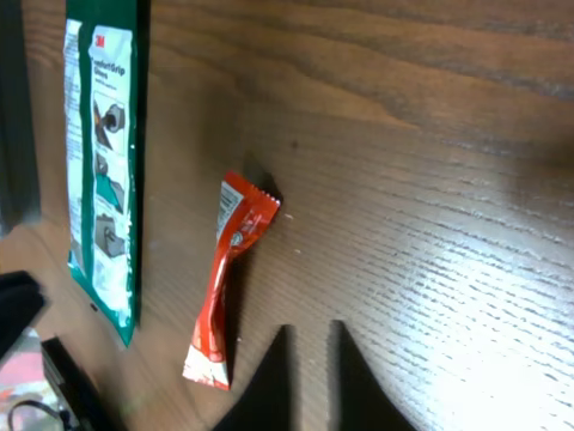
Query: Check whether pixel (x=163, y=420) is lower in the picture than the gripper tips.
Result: Yes.
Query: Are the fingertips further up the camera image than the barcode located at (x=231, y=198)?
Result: No.
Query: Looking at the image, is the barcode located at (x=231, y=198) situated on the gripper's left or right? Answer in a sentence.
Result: Horizontally, the barcode located at (x=231, y=198) is offset from the gripper to the left.
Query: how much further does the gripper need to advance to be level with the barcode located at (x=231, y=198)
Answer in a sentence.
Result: Looking down the gripper's axis, the fingertips are behind the barcode located at (x=231, y=198) by 115 mm.
